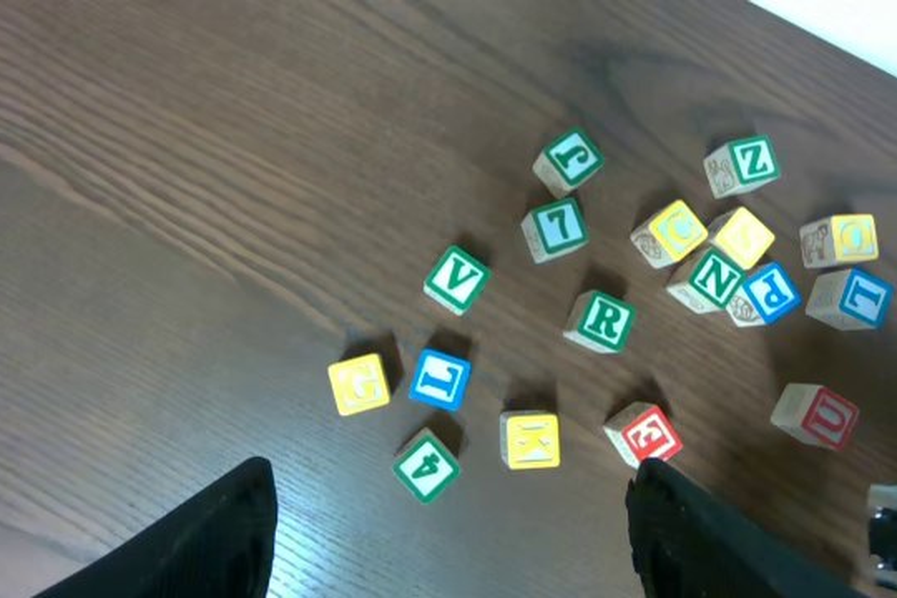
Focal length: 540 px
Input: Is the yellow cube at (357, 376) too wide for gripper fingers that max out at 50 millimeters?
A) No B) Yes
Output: A) No
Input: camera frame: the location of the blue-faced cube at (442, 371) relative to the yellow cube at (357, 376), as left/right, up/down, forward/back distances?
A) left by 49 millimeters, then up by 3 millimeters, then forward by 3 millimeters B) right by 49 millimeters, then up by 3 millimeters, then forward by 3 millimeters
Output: B) right by 49 millimeters, then up by 3 millimeters, then forward by 3 millimeters
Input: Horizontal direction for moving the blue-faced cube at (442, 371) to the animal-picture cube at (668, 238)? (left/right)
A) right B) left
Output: A) right
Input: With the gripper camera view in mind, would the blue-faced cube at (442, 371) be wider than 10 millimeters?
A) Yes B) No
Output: A) Yes
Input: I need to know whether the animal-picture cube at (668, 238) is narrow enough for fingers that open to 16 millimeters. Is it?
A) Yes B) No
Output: B) No
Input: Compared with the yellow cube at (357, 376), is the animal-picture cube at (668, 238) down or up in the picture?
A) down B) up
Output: B) up
